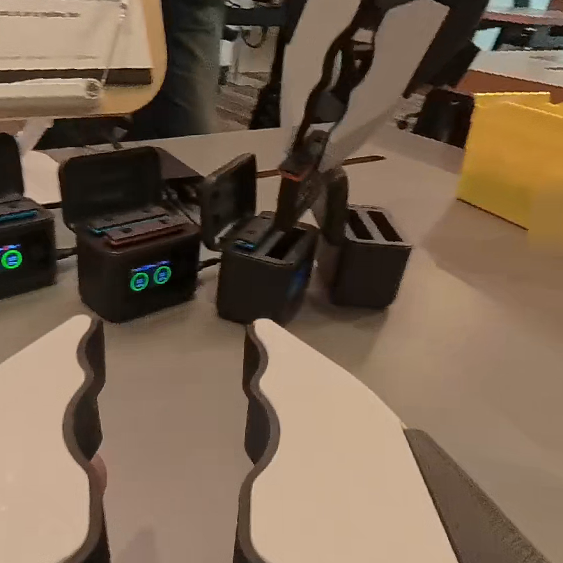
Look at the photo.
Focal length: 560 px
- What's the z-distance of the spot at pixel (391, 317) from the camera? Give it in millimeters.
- 415 millimeters.
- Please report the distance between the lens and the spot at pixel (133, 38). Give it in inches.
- 18.7 inches.
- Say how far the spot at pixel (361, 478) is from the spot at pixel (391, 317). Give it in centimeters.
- 33.7 centimeters.
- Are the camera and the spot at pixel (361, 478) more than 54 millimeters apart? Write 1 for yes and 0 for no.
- 1
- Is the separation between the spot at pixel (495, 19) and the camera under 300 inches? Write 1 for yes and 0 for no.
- 1
